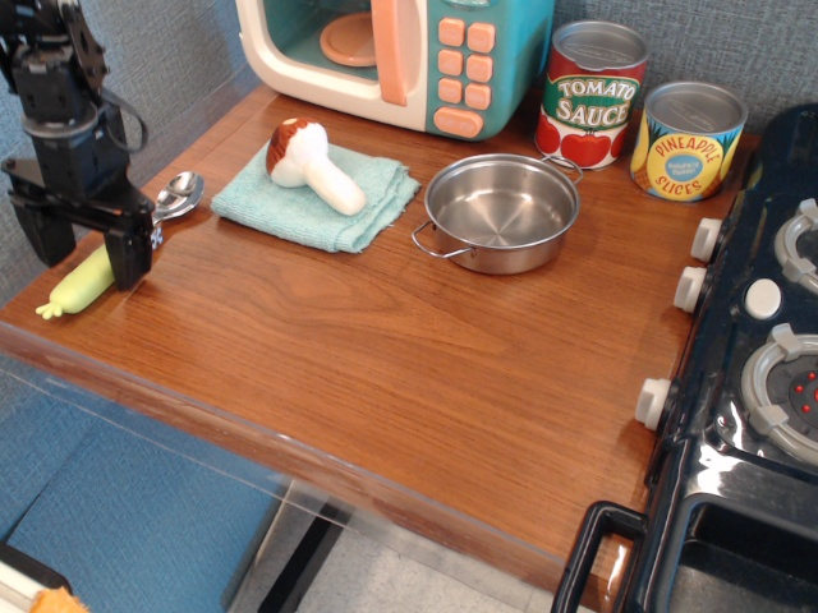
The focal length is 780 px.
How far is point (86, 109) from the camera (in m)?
0.433
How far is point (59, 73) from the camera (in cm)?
40.1
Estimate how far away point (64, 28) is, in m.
0.384
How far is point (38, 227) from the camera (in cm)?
48.0
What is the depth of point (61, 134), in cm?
41.6
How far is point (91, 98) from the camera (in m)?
0.425
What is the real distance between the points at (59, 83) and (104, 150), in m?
0.054
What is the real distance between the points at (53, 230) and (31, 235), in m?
0.013
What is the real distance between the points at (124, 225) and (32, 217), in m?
0.064
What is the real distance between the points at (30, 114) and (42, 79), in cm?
2.3
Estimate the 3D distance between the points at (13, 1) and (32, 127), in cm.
9.0
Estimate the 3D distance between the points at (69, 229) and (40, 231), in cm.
2.7
